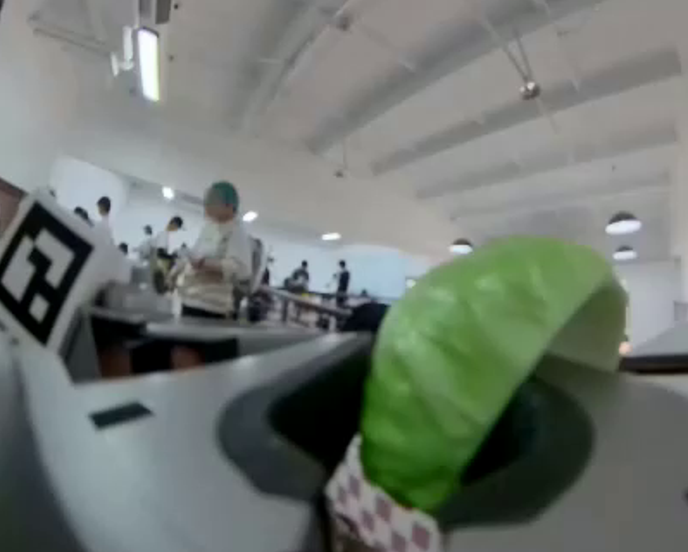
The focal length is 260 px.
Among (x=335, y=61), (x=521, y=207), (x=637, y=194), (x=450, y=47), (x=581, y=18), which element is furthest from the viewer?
(x=521, y=207)

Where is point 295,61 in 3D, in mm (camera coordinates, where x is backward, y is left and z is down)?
(-2333, 677, -2352)

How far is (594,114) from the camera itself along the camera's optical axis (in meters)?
2.220

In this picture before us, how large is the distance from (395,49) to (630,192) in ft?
19.530

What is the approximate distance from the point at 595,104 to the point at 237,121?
19.785ft

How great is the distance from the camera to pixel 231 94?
336.9cm

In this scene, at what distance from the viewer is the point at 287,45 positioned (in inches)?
85.35

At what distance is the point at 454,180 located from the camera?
5.608m

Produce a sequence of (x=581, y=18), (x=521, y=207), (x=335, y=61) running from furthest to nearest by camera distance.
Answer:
(x=521, y=207) → (x=335, y=61) → (x=581, y=18)

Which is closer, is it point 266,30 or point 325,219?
point 266,30

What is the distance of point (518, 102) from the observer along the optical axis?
105.92 inches

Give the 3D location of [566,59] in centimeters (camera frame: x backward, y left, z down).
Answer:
(-162.5, -257.9, -248.0)

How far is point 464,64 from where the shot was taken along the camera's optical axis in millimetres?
2012

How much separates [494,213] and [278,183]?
5.789 m

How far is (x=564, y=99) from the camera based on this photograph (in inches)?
86.46

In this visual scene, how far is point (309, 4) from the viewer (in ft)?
5.360

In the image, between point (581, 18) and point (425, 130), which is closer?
point (581, 18)

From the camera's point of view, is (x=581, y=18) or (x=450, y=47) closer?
(x=581, y=18)

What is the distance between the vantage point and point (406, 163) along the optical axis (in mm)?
4915

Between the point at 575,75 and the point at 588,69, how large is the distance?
20.4 cm

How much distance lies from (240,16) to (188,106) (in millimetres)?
2340

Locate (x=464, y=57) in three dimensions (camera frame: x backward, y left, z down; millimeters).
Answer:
(-1977, -1253, -2378)

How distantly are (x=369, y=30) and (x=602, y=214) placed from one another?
7342mm
